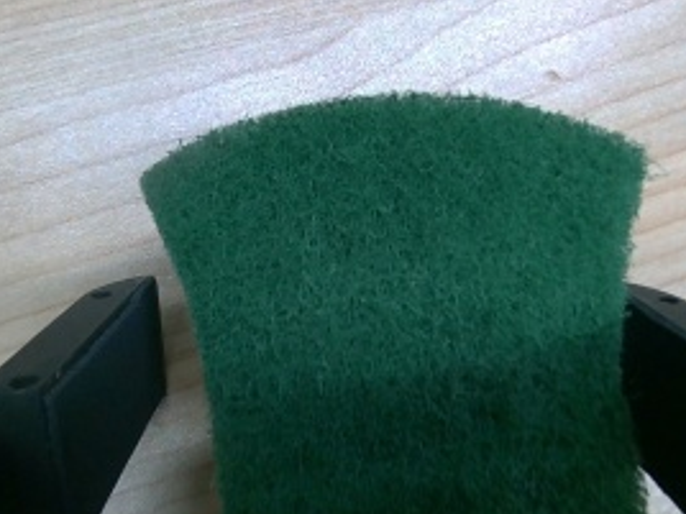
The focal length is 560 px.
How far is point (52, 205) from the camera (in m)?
0.105
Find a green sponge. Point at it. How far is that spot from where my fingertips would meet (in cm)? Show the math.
Where the fingertips would meet: pixel (370, 313), depth ≈ 11.4 cm
Green sponge: pixel (395, 226), depth ≈ 7.9 cm
Forward = object depth - fingertip depth = 7.9 - 11.4 = -3.5 cm
Right of the fingertips ≈ 0.1 cm
Down from the fingertips ≈ -1.5 cm
Straight-line distance = sqrt(forward^2 + right^2 + down^2) = sqrt((-3.5)^2 + 0.1^2 + (-1.5)^2) = 3.8 cm
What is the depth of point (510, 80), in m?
0.110
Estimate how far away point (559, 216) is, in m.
0.080
